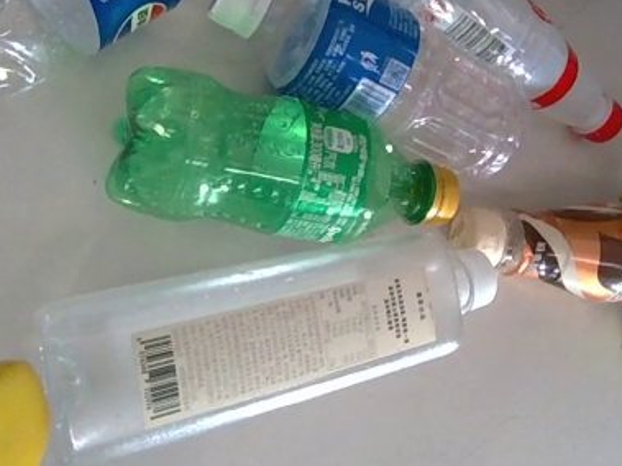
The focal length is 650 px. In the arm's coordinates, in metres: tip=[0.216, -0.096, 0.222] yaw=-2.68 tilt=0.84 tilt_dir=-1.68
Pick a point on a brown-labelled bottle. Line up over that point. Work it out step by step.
Brown-labelled bottle: at (617, 255)
Spot straight below the gripper: (142, 343)
Error right in the image ~ 0.252 m
Error up in the image ~ 0.035 m
Image right, in the arm's axes = (cos(yaw), sin(yaw)) = (cos(-2.68), sin(-2.68)) = (-0.895, -0.445)
Image up, in the arm's axes = (-sin(yaw), cos(yaw)) = (0.445, -0.895)
Move = error right * image right + error up * image up = 0.252 * (-0.895, -0.445) + 0.035 * (0.445, -0.895) = (-0.210, -0.143) m
Target = tip + move = (0.216, -0.096) + (-0.210, -0.143) = (0.006, -0.239) m
Length of the move = sqrt((-0.210)**2 + (-0.143)**2) = 0.254 m
Lined up before the move (within 0.02 m)? 0.254 >= 0.02, so no
